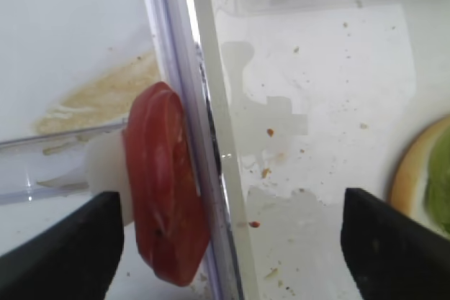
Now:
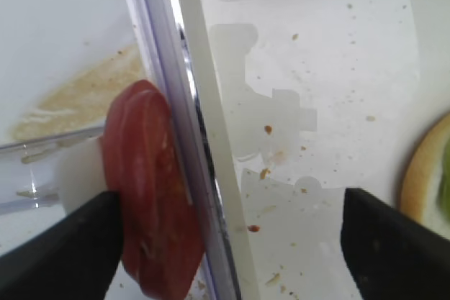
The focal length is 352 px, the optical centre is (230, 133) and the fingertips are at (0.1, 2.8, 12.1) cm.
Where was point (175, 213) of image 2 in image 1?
[186, 201]
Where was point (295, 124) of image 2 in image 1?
[295, 129]
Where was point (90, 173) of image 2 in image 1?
[113, 161]
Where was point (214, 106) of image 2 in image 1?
[221, 108]
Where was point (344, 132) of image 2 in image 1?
[339, 138]
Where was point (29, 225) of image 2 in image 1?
[48, 213]
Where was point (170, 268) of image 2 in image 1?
[181, 251]
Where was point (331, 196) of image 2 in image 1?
[327, 197]
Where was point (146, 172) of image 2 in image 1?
[165, 160]
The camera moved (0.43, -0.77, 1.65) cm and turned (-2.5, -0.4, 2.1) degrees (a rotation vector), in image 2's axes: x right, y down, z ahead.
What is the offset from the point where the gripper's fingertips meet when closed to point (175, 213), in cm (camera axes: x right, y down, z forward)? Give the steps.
Match in image 1: (186, 201)
Lens distortion: small
Without the rotation = (186, 201) rotated by (2.5, 0.4, -2.1) degrees = (191, 187)
Shift in y = 187 − 213 = -26 px
Pixels from centre = 187 − 133 = 54 px
Depth = (focal length × move down − pixels from centre × move ahead) / shift = (352 × (-0.77) − 54 × 1.65) / (-26) = (-271.04 − 89.1) / (-26) = -360.14 / (-26) = 13.9 cm
Right of the camera = (x − centre x) × depth / focal length = (175 − 230) × 13.9 / 352 = -2.2 cm
Down from the camera = (y − centre y) × depth / focal length = (213 − 133) × 13.9 / 352 = 3.2 cm
From the fingertips = (right, down, depth) − fingertips = (-2.2, 3.2, 13.9) − (0.1, 2.8, 12.1) = (-2.3, 0.4, 1.8) cm
Would closing now pinch that exact spot? maybe
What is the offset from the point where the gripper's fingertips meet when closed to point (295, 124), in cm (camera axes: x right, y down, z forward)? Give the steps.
Match in image 1: (295, 129)
Lens distortion: small
Without the rotation = (295, 129) rotated by (2.5, 0.4, -2.1) degrees = (297, 111)
Shift in y = 111 − 124 = -13 px
Pixels from centre = 111 − 133 = -22 px
Depth = (focal length × move down − pixels from centre × move ahead) / shift = (352 × (-0.77) − (-22) × 1.65) / (-13) = (-271.04 − (-36.3)) / (-13) = -234.74 / (-13) = 18.1 cm
Right of the camera = (x − centre x) × depth / focal length = (295 − 230) × 18.1 / 352 = 3.3 cm
Down from the camera = (y − centre y) × depth / focal length = (124 − 133) × 18.1 / 352 = -0.5 cm
From the fingertips = (right, down, depth) − fingertips = (3.3, -0.5, 18.1) − (0.1, 2.8, 12.1) = (3.2, -3.3, 6.0) cm
Would closing now pinch that exact spot? no
